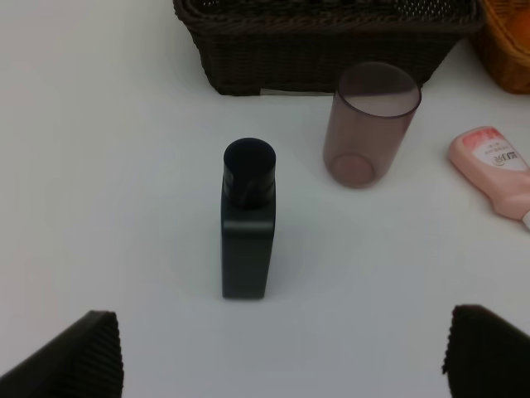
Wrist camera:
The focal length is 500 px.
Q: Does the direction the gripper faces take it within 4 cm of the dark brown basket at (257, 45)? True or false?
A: True
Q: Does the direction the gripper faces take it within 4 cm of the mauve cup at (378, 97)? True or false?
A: False
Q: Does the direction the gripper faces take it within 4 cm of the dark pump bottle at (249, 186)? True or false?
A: True
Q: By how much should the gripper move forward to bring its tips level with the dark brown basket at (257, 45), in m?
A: About 0.383 m, forward only.
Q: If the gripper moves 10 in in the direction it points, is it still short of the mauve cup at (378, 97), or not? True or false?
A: True
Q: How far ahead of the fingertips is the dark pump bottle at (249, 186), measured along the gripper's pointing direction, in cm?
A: 15.8 cm in the pointing direction.
